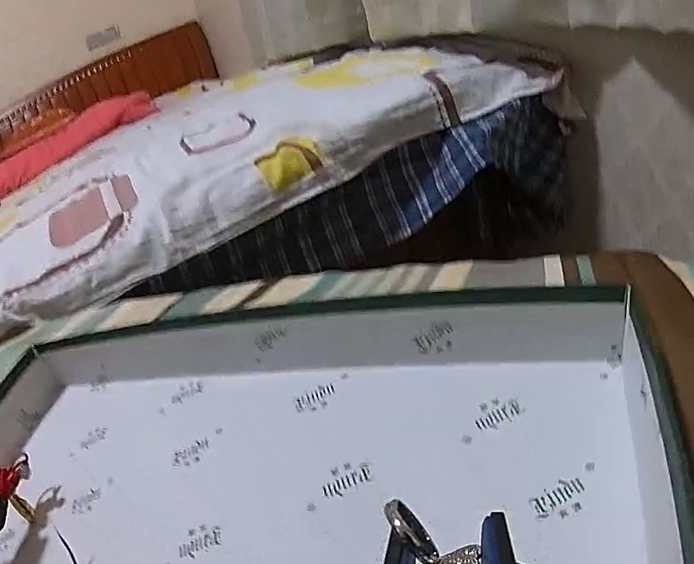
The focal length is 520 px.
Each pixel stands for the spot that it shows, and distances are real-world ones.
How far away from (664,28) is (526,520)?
2.004 feet

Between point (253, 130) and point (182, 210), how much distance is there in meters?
0.171

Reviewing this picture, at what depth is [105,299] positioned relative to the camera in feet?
1.796

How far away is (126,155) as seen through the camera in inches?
31.65

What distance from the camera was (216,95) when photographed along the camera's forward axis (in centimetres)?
128.5

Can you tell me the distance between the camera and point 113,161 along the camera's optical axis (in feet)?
2.672

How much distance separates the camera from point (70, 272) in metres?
0.546

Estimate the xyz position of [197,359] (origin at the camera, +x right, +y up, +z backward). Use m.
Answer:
(-0.074, -0.035, -0.243)

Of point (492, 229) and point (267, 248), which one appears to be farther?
point (492, 229)

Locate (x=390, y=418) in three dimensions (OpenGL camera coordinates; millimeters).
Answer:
(16, -51, -187)

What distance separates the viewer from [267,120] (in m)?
0.720

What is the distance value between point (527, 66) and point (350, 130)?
319mm

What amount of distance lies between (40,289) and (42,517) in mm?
405

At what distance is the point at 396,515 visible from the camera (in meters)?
0.123

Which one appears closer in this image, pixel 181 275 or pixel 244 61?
pixel 181 275

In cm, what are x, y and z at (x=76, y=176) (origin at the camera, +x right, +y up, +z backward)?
(-52.6, 23.2, -88.9)

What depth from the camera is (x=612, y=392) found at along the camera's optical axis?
166mm

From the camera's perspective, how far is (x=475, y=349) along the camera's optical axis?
7.71 inches

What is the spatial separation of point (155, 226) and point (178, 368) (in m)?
0.385

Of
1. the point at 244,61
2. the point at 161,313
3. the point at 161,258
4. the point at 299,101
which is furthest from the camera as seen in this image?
the point at 244,61

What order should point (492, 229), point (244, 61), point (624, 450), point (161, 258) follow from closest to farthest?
1. point (624, 450)
2. point (161, 258)
3. point (492, 229)
4. point (244, 61)

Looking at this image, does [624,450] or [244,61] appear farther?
[244,61]

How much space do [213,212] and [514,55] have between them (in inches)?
21.45
